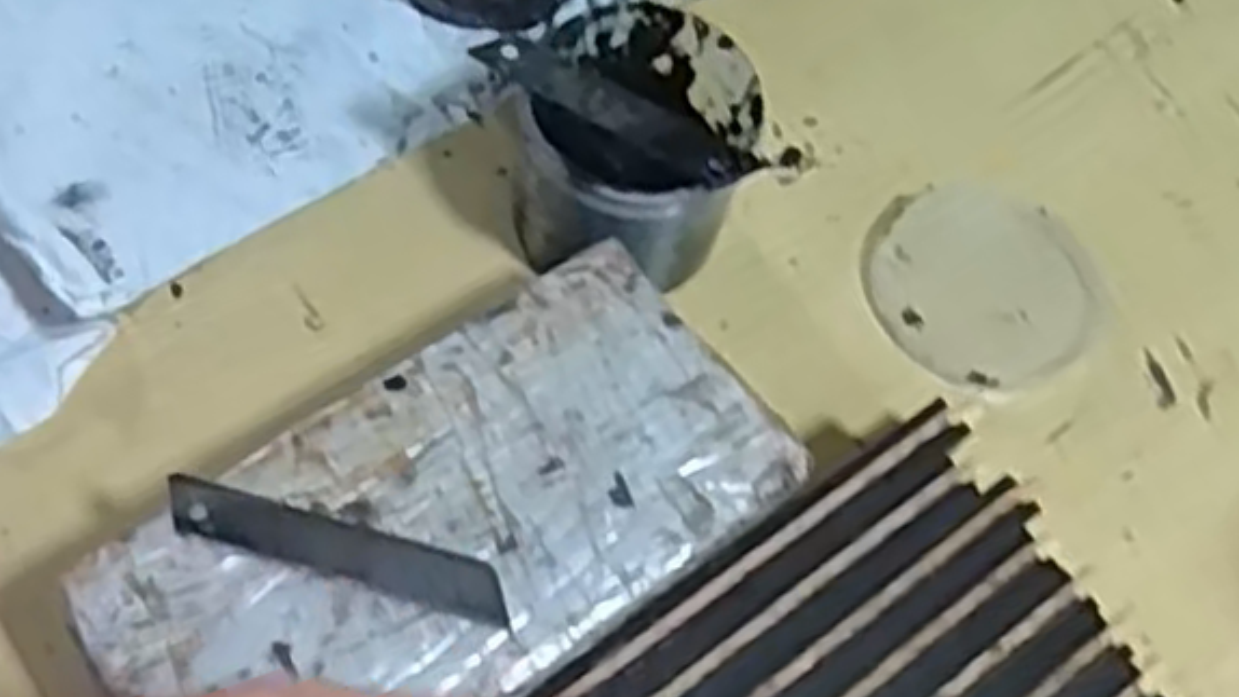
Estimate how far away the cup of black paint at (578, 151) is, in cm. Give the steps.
Edge pixels: (512, 159), (769, 161)
Real size: about 9.1 cm
Size in pixels = sqrt((769 - 512)^2 + (161 - 159)^2) = 257 px
Focal length: about 1440 px
Depth = focal length * real size / size in pixels = 1440 * 9.1 / 257 = 51.0 cm
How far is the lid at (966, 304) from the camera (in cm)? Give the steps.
Edge pixels: (863, 291), (1099, 291)
Real size: about 8.8 cm
Size in pixels = 1099 - 863 = 236 px
Depth = focal length * real size / size in pixels = 1440 * 8.8 / 236 = 53.7 cm
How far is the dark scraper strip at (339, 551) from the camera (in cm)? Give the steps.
Edge pixels: (169, 497), (504, 599)
Real size: about 9.8 cm
Size in pixels = sqrt((504 - 169)^2 + (599 - 497)^2) = 350 px
Depth = focal length * real size / size in pixels = 1440 * 9.8 / 350 = 40.3 cm
